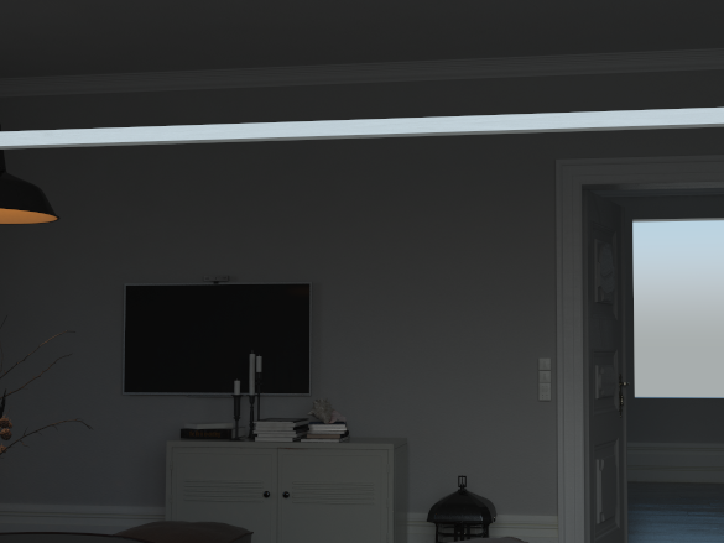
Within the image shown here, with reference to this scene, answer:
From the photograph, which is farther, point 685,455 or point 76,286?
point 685,455

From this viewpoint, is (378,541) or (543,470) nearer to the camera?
(378,541)

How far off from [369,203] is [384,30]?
101 cm

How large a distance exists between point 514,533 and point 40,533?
240cm

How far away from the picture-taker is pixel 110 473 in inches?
241

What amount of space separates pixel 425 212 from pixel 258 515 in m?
1.79

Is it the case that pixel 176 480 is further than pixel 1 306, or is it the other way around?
pixel 1 306

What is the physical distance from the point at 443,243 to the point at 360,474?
1.32 m

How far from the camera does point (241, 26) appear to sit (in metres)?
5.26

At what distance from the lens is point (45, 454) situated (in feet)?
20.4

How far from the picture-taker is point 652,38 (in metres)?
5.35

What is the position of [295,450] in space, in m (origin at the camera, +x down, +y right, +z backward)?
(0.88, -0.32, -5.37)

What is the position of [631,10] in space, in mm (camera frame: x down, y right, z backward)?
(-1179, 1218, -4906)

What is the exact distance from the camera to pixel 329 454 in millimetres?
5330

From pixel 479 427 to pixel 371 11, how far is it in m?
2.19

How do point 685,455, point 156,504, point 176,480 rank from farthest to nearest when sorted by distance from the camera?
point 685,455 > point 156,504 > point 176,480

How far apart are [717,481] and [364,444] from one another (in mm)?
5629

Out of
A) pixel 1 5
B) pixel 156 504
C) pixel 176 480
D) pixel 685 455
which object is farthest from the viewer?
pixel 685 455

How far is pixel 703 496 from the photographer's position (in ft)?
29.1

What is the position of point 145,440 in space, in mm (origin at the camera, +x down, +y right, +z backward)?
(930, -1183, -6090)

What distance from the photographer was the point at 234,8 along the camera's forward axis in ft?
16.3

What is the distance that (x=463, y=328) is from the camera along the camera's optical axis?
18.9 ft

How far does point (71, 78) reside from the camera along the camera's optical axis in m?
6.27
